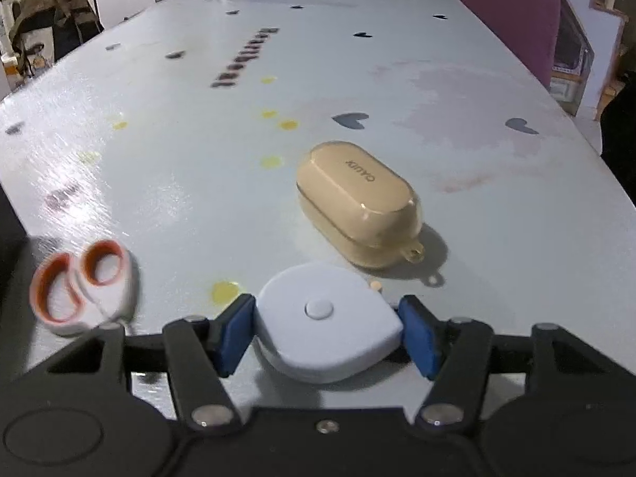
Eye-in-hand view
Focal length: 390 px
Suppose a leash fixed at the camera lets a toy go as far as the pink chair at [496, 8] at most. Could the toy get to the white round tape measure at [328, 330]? yes
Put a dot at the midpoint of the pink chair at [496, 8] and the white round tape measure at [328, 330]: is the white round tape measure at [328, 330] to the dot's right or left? left
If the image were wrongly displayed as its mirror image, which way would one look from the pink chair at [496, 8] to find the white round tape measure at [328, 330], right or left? right
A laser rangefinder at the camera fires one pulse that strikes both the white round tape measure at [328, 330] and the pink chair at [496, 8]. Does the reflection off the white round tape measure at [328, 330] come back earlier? yes
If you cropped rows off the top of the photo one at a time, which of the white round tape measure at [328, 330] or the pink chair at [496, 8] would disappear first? the pink chair
